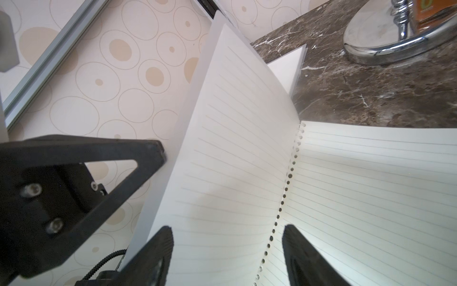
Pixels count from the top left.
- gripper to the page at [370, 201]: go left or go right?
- Right
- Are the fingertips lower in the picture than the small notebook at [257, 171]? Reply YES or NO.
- YES
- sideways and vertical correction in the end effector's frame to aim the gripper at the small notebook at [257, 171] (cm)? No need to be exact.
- 3 cm to the right / 2 cm down
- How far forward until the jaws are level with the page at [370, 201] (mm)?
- 64 mm
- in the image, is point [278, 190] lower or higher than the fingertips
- Higher
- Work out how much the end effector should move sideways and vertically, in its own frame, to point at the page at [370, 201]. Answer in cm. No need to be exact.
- 15 cm to the right / 4 cm down
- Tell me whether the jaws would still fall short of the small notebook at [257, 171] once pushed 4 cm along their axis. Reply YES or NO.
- YES
